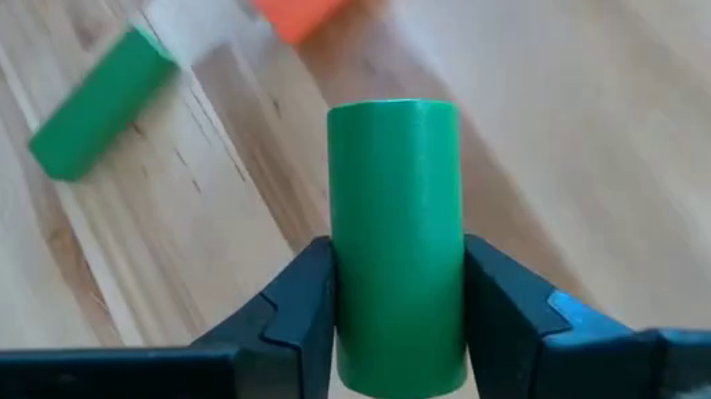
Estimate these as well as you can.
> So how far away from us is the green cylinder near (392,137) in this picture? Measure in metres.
It's roughly 0.089 metres from the lens.
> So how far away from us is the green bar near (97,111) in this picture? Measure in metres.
It's roughly 0.192 metres from the lens.
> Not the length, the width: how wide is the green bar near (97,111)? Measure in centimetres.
It measures about 2.6 centimetres.
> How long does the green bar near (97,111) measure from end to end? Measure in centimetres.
Roughly 7.6 centimetres at its longest.
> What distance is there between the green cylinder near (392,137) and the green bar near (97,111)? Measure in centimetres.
They're about 16.0 centimetres apart.
